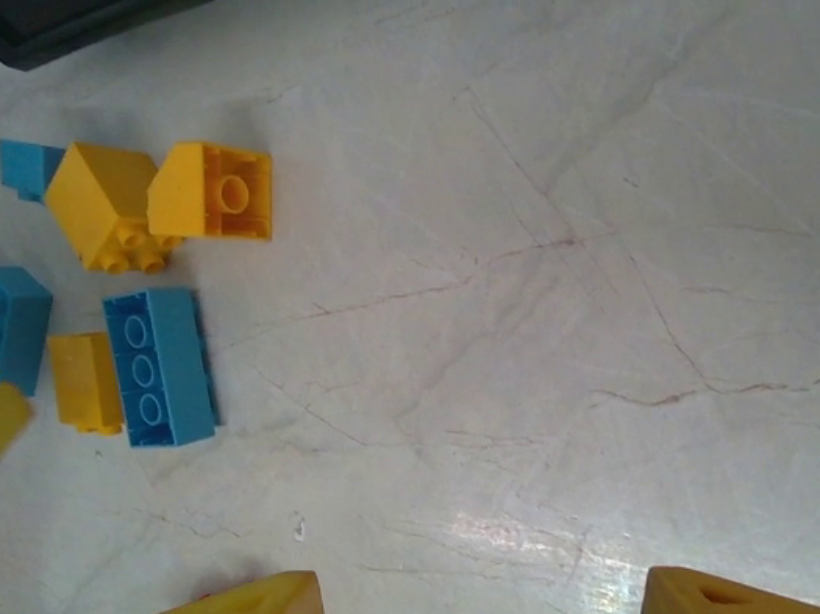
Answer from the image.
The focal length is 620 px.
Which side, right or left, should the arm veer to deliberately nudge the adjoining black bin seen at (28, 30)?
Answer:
left
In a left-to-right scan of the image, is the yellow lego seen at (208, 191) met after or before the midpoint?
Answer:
before
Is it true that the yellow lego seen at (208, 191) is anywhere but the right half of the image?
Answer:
yes
